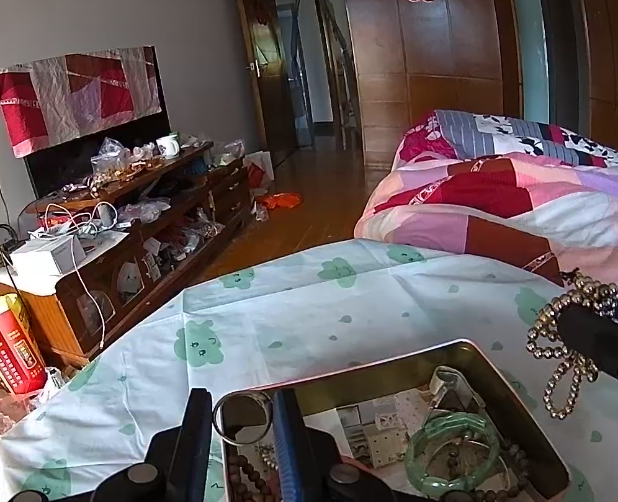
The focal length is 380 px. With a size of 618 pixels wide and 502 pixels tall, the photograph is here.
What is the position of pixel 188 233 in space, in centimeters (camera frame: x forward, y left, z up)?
(172.0, 55.8, 8.8)

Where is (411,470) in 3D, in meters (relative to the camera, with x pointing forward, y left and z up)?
(0.205, -0.070, -0.133)

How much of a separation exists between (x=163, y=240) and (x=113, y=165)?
0.390m

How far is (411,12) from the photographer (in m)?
2.468

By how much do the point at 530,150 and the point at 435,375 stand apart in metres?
1.192

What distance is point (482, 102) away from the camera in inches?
104.36

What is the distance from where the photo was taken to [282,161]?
364.0 centimetres

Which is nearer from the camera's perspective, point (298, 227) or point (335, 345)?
point (335, 345)

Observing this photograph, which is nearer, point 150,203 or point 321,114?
point 150,203

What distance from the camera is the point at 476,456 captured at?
226mm

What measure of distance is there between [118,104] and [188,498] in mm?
1802

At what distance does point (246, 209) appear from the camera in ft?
7.246

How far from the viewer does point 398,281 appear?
428mm

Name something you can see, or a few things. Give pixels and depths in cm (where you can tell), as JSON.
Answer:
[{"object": "patchwork quilt", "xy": [545, 210], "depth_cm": 70.0}, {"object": "pink tin box", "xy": [539, 501]}, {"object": "green bangle", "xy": [452, 452]}, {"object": "red carton", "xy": [5, 346], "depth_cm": 93.3}, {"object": "cluttered wooden TV cabinet", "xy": [136, 228]}, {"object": "metal ring", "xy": [242, 418]}]

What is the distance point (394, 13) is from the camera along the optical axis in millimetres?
2515

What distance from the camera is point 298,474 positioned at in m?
0.075

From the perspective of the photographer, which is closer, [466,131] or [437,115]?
[466,131]

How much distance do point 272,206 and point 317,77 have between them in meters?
2.936
